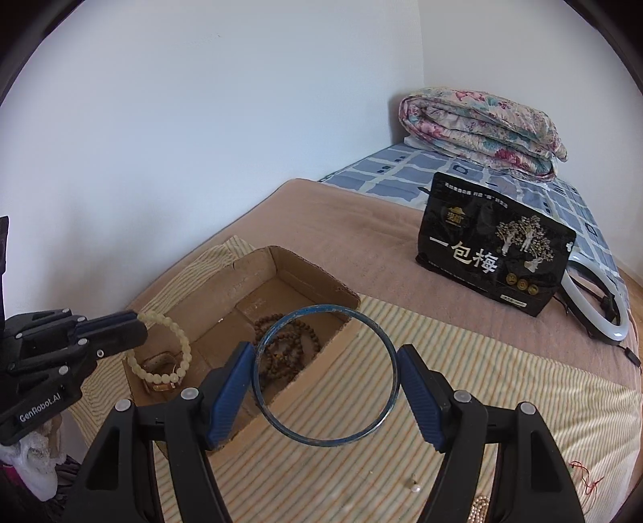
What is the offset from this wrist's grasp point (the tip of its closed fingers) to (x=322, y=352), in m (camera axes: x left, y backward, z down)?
(0.001, -0.090, 0.029)

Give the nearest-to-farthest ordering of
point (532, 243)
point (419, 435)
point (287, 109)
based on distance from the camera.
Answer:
point (419, 435)
point (532, 243)
point (287, 109)

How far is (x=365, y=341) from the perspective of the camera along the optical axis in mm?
293

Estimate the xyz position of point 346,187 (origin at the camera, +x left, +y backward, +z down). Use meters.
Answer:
(-0.065, -0.642, -0.252)

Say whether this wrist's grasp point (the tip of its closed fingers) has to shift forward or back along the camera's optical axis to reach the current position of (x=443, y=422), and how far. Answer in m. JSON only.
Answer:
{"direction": "back", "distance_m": 0.065}

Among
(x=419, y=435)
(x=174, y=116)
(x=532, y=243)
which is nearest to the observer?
(x=419, y=435)

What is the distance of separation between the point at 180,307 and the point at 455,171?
2.936 ft

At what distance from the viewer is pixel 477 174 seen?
27.51 inches

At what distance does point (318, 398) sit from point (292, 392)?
4.3 centimetres

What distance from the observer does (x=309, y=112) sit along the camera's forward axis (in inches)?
22.17

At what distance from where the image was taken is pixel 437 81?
0.96 m

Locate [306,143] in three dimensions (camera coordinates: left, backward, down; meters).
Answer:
(0.044, -0.615, -0.379)

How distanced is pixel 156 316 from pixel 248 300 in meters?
0.20

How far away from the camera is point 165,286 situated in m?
0.39

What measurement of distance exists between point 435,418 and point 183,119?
1.721ft

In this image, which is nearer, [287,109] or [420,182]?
[287,109]

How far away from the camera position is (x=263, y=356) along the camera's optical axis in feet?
0.92

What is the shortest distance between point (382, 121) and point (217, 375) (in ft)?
3.56

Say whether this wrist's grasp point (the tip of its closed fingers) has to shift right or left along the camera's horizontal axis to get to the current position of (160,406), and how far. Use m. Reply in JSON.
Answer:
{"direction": "left", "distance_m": 0.061}

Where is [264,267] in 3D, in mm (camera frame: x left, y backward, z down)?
(85, -353, -18)

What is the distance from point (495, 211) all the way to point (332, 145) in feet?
1.90

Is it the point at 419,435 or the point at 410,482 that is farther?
the point at 419,435

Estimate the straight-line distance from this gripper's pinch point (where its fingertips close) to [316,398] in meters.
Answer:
0.15

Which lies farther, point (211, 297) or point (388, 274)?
point (388, 274)

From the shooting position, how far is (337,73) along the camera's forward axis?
1.837ft

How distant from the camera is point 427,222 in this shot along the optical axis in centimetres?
33.6

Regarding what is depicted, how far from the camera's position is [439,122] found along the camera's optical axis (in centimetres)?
78.4
